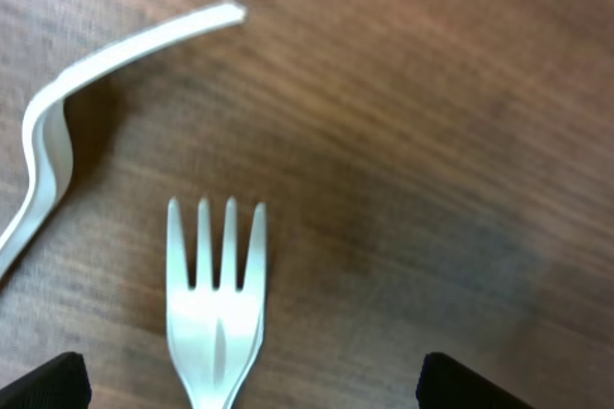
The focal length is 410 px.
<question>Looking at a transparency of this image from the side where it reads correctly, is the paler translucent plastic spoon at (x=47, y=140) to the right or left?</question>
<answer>left</answer>
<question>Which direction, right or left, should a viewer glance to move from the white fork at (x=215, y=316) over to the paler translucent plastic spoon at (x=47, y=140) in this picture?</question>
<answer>left</answer>
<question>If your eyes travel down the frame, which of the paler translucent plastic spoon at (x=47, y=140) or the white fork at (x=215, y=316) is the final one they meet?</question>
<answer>the white fork</answer>
